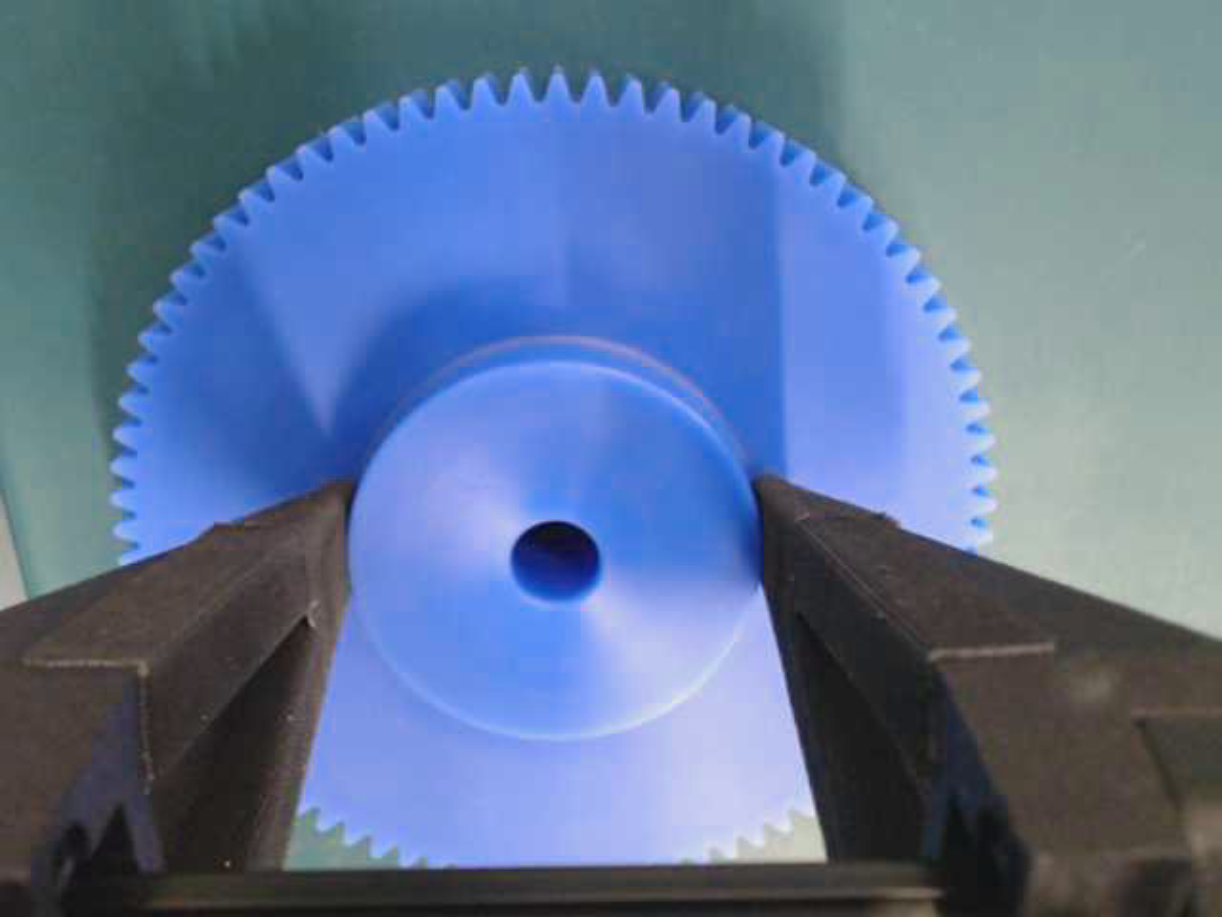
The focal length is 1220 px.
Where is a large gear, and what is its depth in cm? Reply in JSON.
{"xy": [554, 314], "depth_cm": 16.4}
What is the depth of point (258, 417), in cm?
16.9
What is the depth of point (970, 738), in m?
0.096
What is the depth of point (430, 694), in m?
0.170
